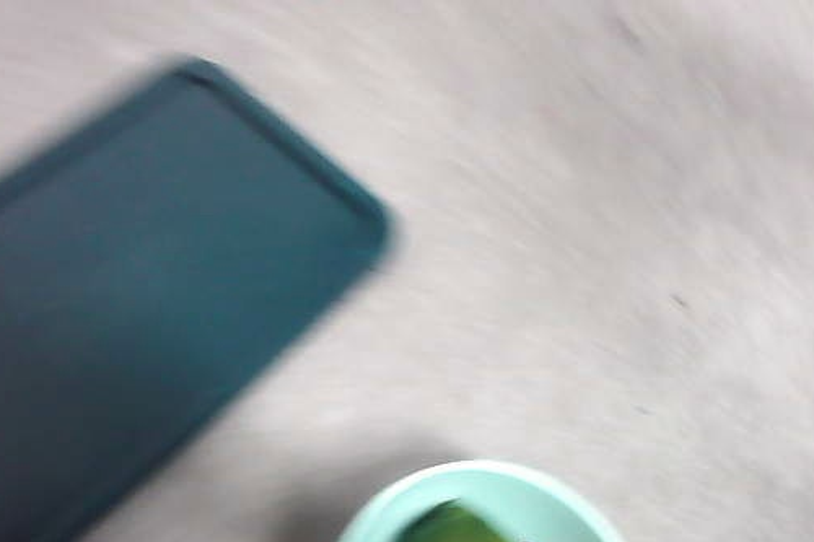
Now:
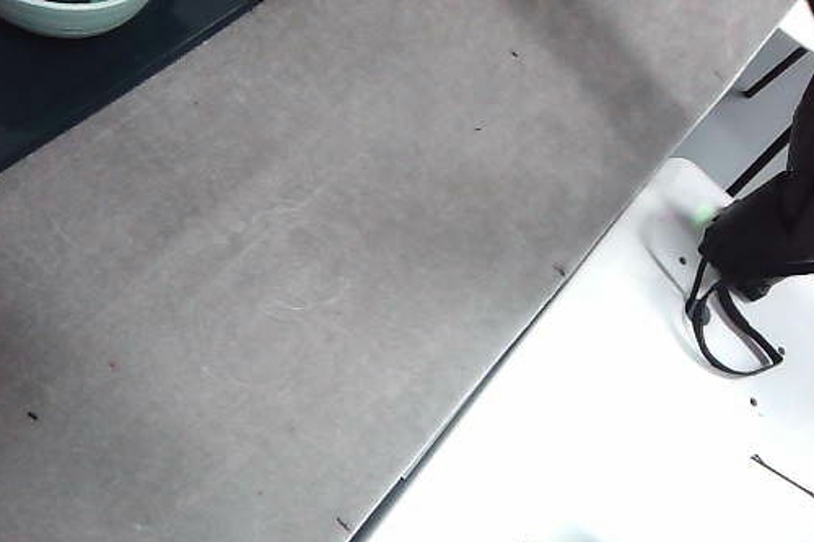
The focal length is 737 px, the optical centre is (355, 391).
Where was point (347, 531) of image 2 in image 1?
out of view
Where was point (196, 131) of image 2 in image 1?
[283, 469]
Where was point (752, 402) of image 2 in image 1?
out of view
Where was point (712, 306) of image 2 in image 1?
out of view
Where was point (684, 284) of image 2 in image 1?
out of view
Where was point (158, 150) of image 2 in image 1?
[237, 503]
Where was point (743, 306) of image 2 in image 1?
out of view
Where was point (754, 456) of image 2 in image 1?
out of view
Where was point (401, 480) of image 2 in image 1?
out of view
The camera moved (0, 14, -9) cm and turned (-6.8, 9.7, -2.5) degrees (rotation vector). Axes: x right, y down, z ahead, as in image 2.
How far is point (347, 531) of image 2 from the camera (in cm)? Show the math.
Same point in image 1: out of view, so can't triangulate
Depth ~ 38.0 cm
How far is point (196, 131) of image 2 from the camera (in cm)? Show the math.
Same point in image 1: (283, 469)
Lens distortion: small
With the camera's turn undone = (283, 469) rotated by (6.8, -9.7, 2.5) degrees = (153, 376)
Shift in y = 376 - 131 = 245 px
Pixels from centre = 376 - 391 = -15 px
Depth = (focal length * move down - pixels from centre * move ahead) / shift = (737 * 14 - (-15) * (-9)) / 245 = (10318 - 135) / 245 = 10183 / 245 = 41.6 cm
